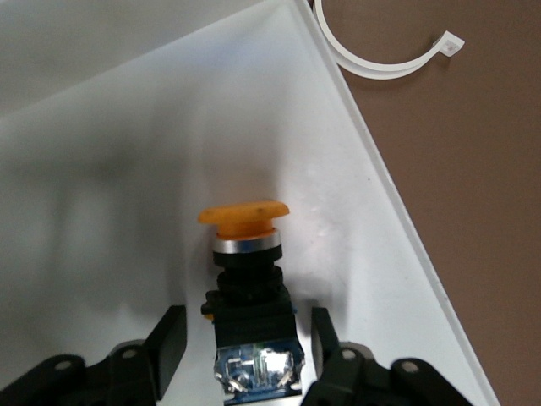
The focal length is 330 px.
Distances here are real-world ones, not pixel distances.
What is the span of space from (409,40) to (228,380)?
39.8 cm

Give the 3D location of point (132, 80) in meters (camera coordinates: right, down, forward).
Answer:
(-0.068, -0.060, 0.158)

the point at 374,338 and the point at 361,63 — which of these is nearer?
the point at 374,338

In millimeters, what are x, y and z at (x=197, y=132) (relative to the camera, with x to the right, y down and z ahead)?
(-37, -35, 159)

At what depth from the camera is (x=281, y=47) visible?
161 mm

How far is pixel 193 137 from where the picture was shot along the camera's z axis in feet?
0.520

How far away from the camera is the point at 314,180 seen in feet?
0.531

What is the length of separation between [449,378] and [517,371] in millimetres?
302

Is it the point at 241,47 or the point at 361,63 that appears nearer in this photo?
the point at 241,47

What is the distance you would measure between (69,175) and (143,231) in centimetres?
4.4

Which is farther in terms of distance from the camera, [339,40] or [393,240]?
[339,40]

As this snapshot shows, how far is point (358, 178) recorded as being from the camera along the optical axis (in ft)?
0.538

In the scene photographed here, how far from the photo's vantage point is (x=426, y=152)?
375mm

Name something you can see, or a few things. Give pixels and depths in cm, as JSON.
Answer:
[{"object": "button", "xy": [250, 280], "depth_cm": 13.3}]

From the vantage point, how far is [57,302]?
15.5cm

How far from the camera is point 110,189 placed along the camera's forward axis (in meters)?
0.157

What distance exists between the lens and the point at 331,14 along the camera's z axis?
1.219 feet

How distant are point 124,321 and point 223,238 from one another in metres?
0.071
